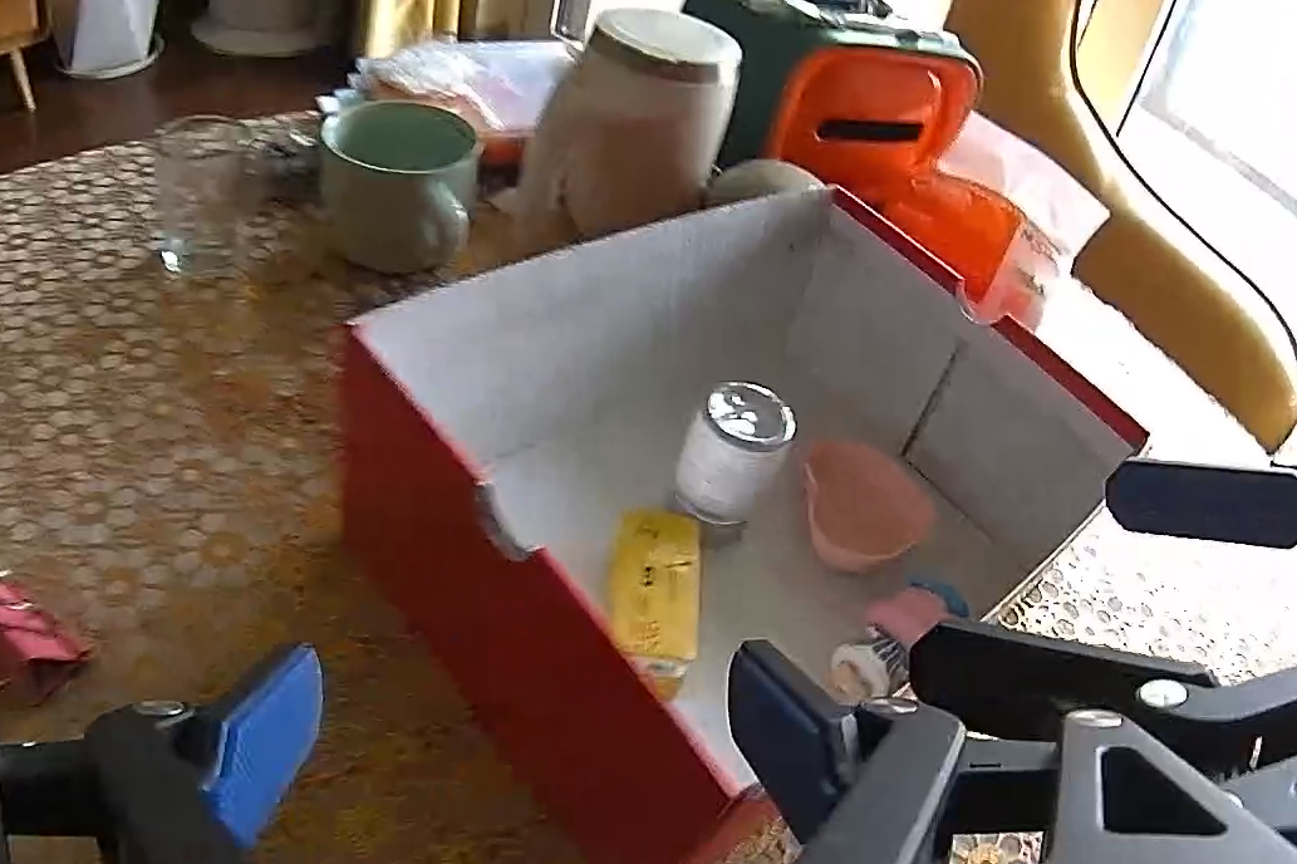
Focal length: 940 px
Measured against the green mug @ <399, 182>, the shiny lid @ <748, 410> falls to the right in the image.
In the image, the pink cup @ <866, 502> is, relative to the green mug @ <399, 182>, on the right.
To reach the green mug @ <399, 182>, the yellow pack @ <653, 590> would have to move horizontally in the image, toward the left.
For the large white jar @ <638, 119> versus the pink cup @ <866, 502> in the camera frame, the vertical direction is up.
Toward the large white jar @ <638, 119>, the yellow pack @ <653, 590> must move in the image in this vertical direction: up.
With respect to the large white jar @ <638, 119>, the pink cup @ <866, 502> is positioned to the right in the frame.
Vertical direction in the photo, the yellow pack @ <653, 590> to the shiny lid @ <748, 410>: up.
